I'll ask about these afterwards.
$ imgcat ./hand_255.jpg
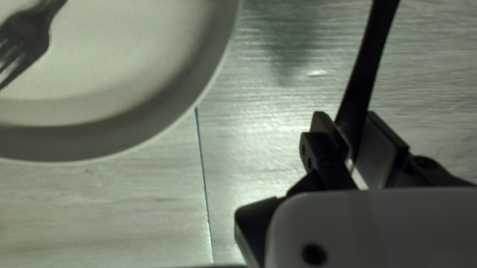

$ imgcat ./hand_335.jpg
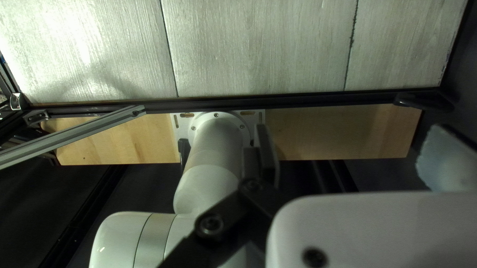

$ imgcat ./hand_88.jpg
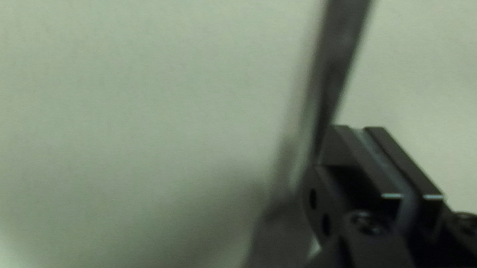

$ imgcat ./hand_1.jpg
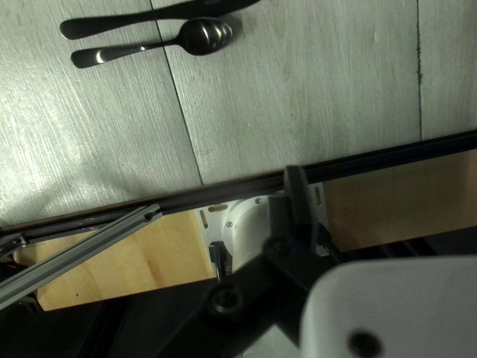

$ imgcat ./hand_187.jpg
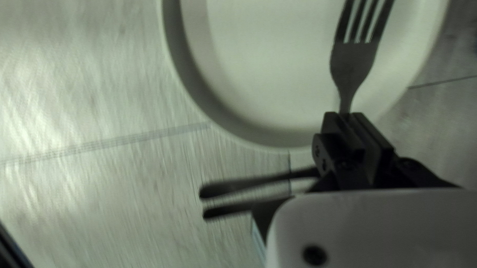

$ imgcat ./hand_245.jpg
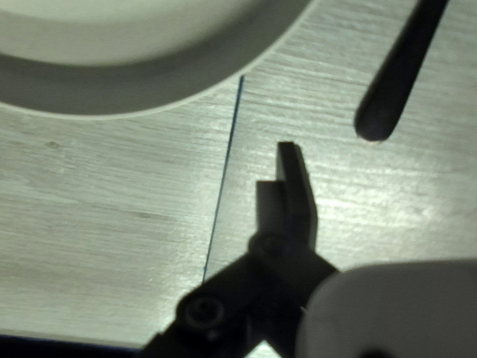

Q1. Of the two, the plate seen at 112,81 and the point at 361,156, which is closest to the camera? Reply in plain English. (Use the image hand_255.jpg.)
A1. the point at 361,156

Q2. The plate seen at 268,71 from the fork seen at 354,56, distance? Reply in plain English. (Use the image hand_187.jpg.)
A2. Around 5.2 inches.

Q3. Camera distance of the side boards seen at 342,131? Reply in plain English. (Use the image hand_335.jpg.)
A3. I'd say 20.5 inches.

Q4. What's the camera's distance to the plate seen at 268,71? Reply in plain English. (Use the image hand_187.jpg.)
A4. Depth: 10.3 inches.

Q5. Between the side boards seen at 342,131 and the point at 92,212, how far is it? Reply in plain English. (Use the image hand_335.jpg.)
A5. About 29.9 inches, straight-line.

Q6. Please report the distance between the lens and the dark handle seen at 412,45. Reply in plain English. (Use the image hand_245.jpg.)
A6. That's 8.5 inches.

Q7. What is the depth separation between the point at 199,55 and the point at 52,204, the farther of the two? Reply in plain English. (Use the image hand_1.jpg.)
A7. Just about 3.7 inches.

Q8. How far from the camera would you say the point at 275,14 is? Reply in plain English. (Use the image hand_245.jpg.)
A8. The point at 275,14 sits about 7.5 inches away.

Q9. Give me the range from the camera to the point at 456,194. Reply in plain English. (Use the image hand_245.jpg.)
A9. The camera is 10.7 inches from the point at 456,194.

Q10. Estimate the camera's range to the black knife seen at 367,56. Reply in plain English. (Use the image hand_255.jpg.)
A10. That's 5.4 inches.

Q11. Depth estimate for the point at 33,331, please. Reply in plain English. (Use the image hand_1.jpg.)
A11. Estimated at 34.4 inches.

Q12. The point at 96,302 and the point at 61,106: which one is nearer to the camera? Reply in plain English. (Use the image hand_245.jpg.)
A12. The nearer one is the point at 61,106.

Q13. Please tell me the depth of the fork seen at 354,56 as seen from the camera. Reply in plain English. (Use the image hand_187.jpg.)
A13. Looks like 5.2 inches.

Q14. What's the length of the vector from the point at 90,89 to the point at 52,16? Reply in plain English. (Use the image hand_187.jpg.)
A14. It's about 2.5 inches.

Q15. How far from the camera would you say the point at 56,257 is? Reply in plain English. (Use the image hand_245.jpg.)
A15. Estimated at 11.7 inches.

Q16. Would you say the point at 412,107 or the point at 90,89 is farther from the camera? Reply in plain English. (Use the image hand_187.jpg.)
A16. The point at 412,107 is the farther one.

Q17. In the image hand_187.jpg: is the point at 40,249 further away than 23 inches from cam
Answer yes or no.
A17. no

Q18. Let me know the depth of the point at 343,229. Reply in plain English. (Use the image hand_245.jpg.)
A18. Looks like 11.3 inches.

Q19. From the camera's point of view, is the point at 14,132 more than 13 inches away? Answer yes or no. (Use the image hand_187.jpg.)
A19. no

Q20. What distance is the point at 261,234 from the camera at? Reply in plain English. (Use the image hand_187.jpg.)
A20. About 3.7 inches.

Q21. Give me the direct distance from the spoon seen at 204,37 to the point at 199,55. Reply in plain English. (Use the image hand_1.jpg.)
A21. ~1.1 inches

